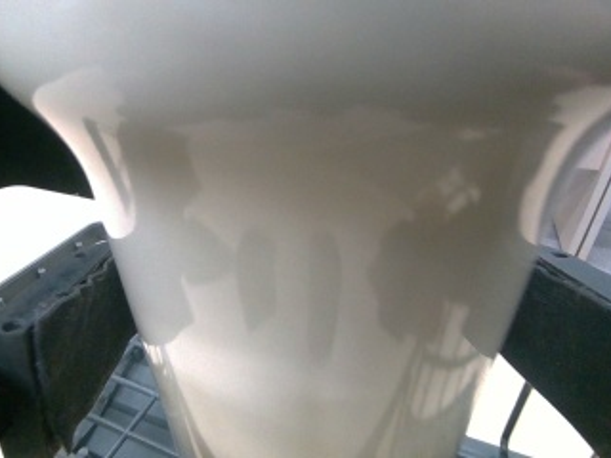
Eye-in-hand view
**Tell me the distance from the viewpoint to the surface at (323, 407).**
6.3 centimetres

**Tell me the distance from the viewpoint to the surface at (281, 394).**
6.2 centimetres

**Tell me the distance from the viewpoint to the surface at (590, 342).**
7.0 centimetres

